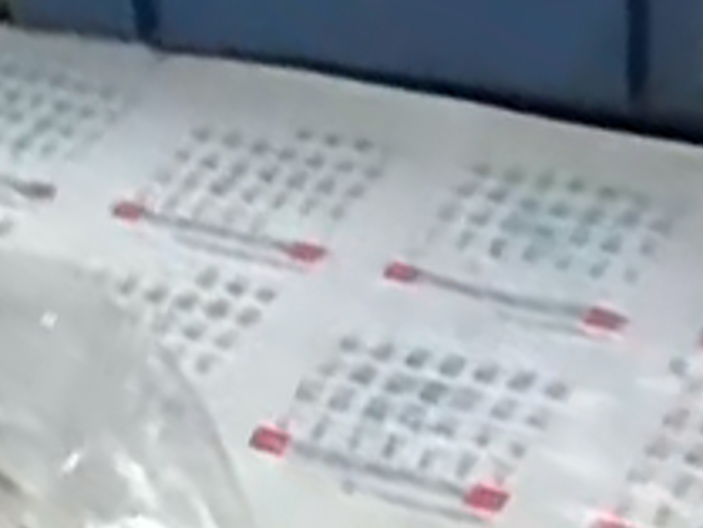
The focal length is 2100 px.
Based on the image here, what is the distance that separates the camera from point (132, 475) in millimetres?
435

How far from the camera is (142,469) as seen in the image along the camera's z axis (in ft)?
1.423

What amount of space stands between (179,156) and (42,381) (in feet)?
0.553

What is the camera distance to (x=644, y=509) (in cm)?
45.7

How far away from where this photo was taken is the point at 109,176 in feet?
1.931

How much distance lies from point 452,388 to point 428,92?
0.131 m

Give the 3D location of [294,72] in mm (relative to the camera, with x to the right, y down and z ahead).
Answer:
(-17, -56, 614)

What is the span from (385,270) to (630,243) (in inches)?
2.45

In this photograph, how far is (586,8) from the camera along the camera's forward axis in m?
0.562

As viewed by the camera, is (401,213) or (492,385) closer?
(492,385)

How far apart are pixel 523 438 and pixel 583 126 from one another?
125 millimetres

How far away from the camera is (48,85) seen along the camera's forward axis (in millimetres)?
626

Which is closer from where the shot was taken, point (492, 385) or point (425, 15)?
point (492, 385)

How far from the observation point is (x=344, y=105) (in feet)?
1.981

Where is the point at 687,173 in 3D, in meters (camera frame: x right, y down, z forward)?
(0.088, -0.024, 0.563)

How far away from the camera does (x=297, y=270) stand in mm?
544

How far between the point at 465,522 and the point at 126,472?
0.076m

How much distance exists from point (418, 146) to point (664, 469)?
0.155 m

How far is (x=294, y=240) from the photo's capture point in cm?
55.5

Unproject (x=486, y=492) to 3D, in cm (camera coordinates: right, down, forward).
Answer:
(3.0, 5.0, 46.5)
